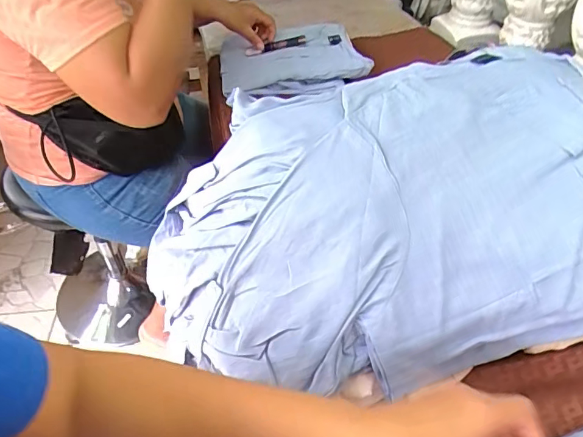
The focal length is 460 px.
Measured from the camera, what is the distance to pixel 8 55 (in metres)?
0.66

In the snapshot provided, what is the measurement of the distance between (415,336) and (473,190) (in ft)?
0.47

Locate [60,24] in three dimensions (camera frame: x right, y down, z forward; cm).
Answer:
(-28.9, -24.3, 57.4)

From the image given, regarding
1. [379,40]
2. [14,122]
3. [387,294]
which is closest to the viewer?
[387,294]

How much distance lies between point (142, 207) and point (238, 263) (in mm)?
475

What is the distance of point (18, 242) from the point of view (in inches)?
56.96

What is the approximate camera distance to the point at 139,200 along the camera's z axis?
85.2 centimetres

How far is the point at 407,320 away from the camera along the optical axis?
0.40 m

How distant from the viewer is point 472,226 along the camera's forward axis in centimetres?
40.6

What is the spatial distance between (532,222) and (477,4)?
0.86 meters

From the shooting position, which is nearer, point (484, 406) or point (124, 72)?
point (484, 406)

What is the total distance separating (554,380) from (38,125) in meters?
0.80

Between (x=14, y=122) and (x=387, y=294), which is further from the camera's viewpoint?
(x=14, y=122)

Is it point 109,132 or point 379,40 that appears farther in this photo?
point 379,40

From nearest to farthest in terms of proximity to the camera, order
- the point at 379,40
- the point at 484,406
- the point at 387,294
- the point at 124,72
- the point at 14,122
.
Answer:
1. the point at 484,406
2. the point at 387,294
3. the point at 124,72
4. the point at 14,122
5. the point at 379,40

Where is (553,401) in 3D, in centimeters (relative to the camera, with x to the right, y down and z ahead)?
(25.6, 17.9, 44.8)

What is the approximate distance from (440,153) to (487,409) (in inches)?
9.22

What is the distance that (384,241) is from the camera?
0.40 metres

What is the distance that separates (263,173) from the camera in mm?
453

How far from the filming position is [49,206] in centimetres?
85.9

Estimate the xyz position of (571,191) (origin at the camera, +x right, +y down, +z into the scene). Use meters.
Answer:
(0.250, -0.024, 0.410)

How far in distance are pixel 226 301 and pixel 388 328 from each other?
158mm

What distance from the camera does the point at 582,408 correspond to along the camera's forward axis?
1.462ft
